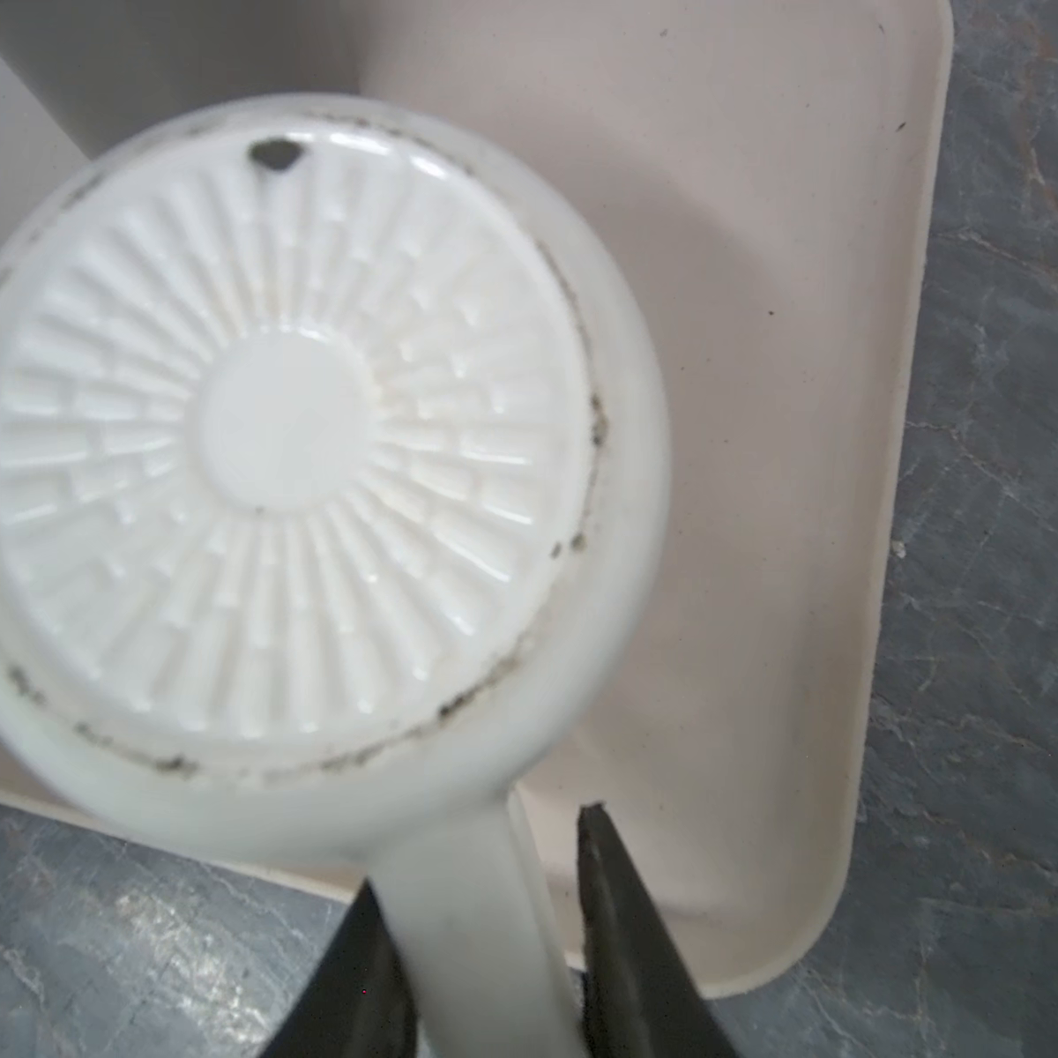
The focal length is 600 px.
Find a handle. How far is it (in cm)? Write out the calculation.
Position in the image: (459, 879)
Edge pixels: (407, 971), (552, 924)
Size in pixels = sqrt((552 - 407)**2 + (971 - 924)**2) = 152 px
Physical size ~ 1.7 cm
Depth = focal length * physical size / size in pixels = 600 * 1.7 / 152 = 6.7 cm
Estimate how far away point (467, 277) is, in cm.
7.4
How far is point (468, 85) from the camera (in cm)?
17.5
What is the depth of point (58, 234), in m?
0.072
